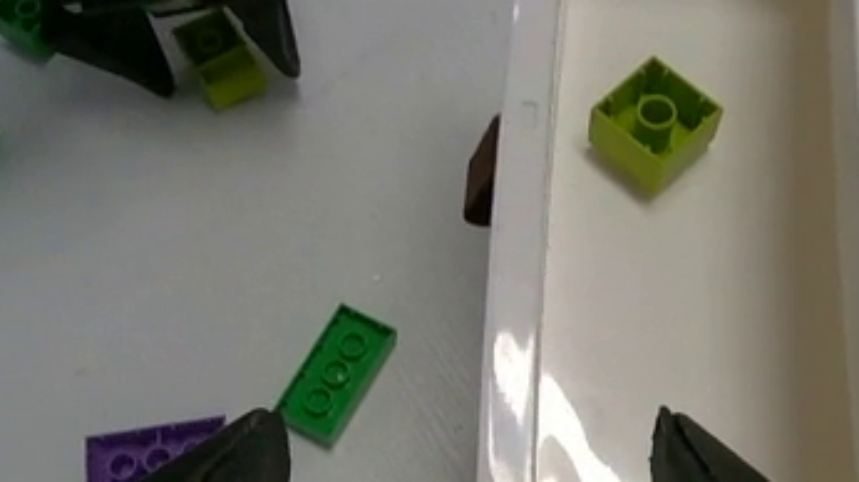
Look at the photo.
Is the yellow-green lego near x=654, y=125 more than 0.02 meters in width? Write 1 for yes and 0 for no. 1
